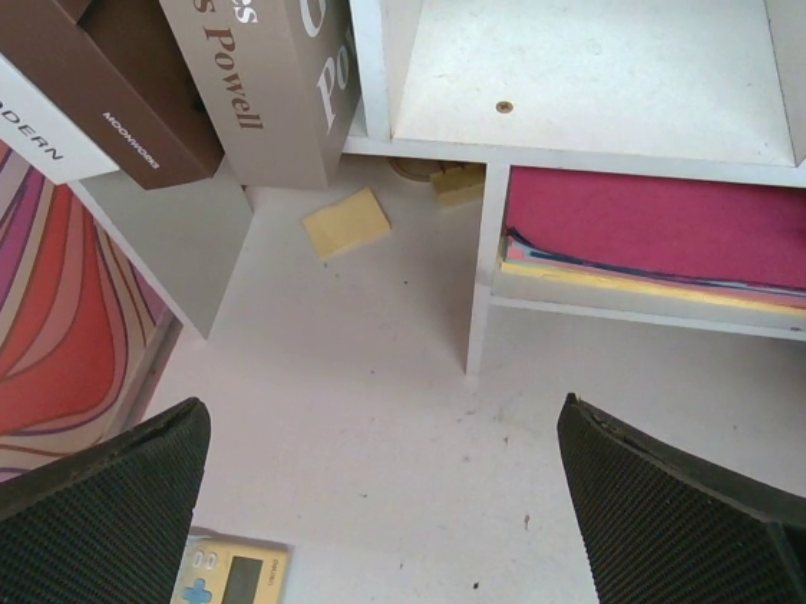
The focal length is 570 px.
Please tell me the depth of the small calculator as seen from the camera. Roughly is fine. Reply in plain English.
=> The range from the camera to the small calculator is 39 centimetres.
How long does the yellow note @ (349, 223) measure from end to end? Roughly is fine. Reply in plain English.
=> At full length, the yellow note @ (349, 223) measures close to 7 centimetres.
